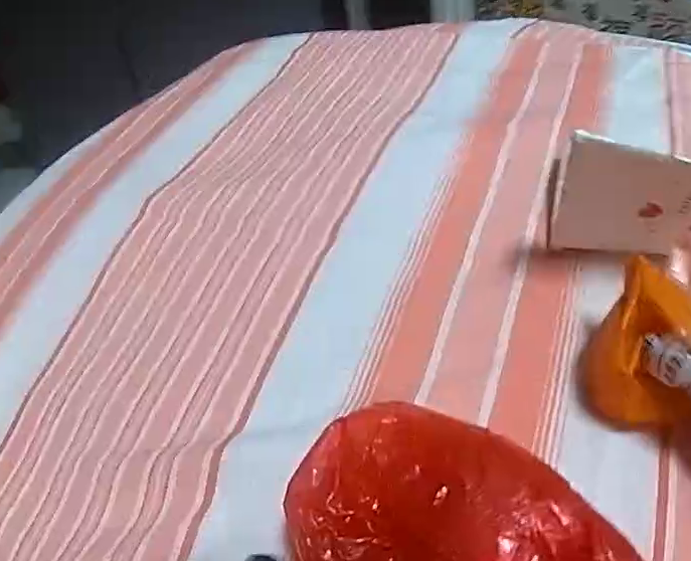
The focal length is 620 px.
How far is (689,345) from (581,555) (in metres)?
0.057

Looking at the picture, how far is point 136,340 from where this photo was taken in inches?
7.89

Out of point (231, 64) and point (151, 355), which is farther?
point (231, 64)

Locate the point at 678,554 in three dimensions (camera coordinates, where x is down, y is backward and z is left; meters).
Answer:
(0.062, -0.115, -0.074)

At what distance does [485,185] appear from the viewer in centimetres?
22.2

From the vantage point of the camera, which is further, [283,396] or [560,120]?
[560,120]

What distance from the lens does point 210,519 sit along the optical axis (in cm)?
15.0

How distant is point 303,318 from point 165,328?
4.9cm

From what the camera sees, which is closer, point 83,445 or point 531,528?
point 531,528

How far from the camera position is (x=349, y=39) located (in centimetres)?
32.9

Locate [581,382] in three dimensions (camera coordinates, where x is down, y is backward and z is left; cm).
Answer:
(2.7, -15.5, -6.3)

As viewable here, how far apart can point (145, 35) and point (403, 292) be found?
923 mm

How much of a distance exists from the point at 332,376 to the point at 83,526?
0.086 m

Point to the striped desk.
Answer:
[136, 296]

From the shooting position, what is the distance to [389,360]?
0.572 ft

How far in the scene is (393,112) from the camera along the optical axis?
0.268 meters

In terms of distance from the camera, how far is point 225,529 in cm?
14.7

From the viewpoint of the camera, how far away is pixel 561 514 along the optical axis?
10.0cm
